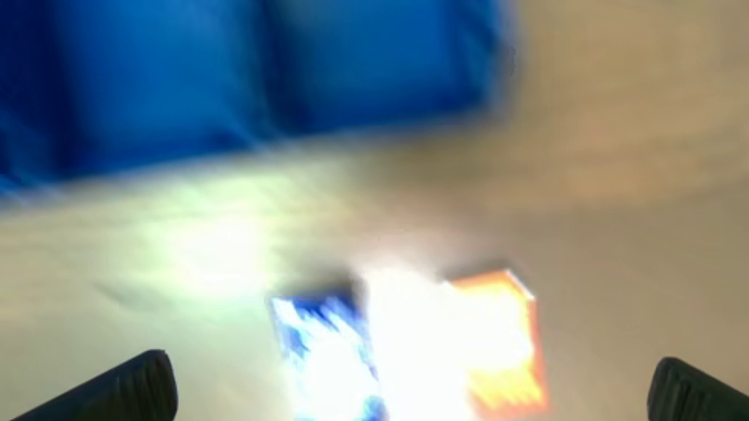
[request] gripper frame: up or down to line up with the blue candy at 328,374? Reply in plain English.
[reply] To aim directly at the blue candy at 328,374, the end effector must shift, in its own frame, down.
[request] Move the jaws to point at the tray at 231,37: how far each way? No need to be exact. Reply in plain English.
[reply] Roughly 97 millimetres to the left and 40 millimetres up.
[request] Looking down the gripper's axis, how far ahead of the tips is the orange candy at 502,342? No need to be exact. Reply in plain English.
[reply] 138 millimetres along the approach axis.
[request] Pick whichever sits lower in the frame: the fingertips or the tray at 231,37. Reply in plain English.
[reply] In the frame, the fingertips appear lower than the tray at 231,37.
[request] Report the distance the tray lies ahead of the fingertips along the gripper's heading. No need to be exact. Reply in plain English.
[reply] Estimated 182 millimetres.
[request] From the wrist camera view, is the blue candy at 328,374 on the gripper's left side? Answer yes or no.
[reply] Yes
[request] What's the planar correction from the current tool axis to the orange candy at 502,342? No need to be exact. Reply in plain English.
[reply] The sideways and vertical offset from the gripper's axis to the orange candy at 502,342 is 46 millimetres to the right and 110 millimetres down.
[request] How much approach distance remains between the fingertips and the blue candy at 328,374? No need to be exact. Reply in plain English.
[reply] About 107 millimetres, forward only.
